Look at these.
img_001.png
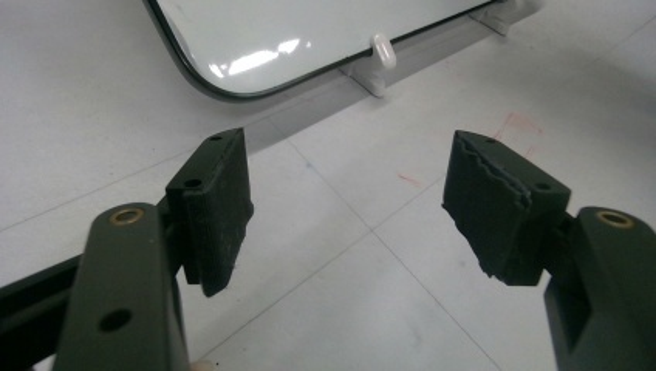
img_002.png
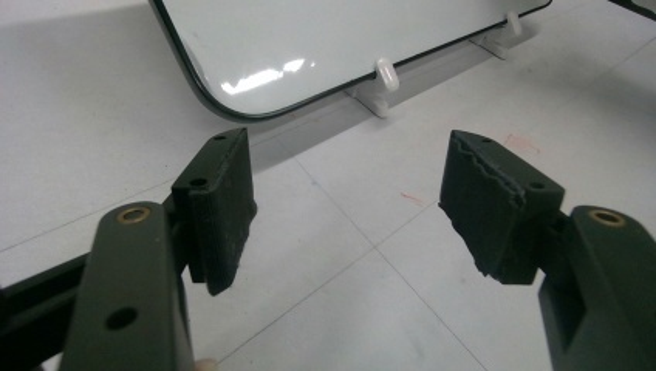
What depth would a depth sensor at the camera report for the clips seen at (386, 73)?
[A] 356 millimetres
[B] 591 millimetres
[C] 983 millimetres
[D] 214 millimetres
D
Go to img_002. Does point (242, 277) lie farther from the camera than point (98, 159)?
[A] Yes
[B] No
B
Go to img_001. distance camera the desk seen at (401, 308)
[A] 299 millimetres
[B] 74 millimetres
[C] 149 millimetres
C
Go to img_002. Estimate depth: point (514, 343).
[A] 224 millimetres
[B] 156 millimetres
B
